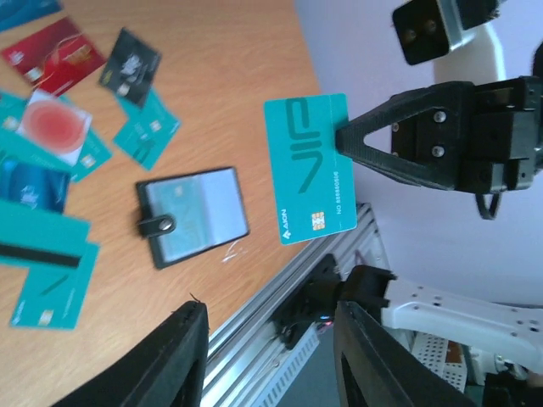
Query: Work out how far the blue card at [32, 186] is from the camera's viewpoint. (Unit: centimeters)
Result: 30.4 centimeters
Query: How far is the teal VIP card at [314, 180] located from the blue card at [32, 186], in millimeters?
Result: 266 millimeters
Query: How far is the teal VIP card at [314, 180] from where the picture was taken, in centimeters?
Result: 20.3 centimeters
